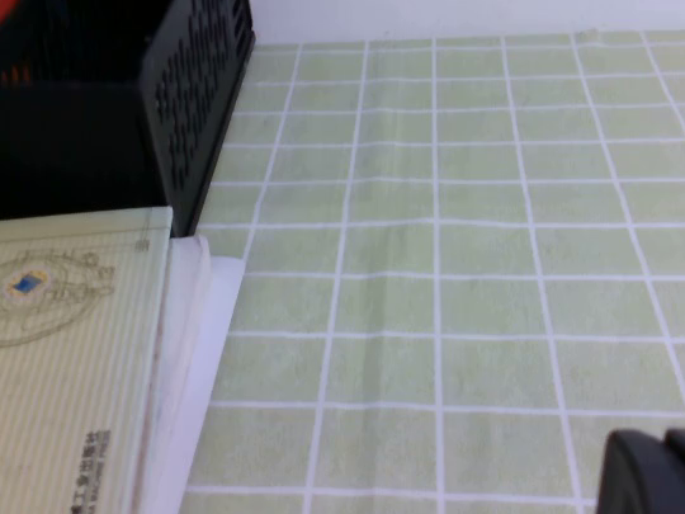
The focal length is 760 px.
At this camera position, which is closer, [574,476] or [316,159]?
[574,476]

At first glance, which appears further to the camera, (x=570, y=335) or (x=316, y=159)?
(x=316, y=159)

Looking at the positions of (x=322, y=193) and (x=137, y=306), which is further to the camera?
(x=322, y=193)

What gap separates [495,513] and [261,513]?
0.277 ft

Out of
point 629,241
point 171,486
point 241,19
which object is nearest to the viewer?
point 171,486

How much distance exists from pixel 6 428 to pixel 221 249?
16.5 centimetres

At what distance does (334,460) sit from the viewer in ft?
0.966

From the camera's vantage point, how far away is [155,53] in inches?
13.10

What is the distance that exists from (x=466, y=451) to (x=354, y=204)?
0.545 feet

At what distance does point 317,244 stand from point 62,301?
0.141 metres

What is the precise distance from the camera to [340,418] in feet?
1.013

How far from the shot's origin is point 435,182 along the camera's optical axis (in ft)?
1.414

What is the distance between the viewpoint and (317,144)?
46.9cm

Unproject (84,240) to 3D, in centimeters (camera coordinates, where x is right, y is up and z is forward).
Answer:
(-10.6, 0.7, 31.8)

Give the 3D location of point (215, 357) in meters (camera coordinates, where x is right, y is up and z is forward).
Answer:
(-0.054, -0.042, 0.322)

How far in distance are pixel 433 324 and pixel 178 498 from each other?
13.5cm

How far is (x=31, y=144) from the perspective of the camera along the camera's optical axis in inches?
12.83

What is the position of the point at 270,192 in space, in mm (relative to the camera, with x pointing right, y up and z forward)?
(-40, 36, 432)

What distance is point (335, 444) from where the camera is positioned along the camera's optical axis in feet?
0.983

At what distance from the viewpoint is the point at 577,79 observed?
0.507 meters

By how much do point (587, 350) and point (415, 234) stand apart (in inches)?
4.25

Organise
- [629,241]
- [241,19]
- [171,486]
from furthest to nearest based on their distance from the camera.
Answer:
[241,19] → [629,241] → [171,486]

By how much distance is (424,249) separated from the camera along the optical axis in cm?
38.6
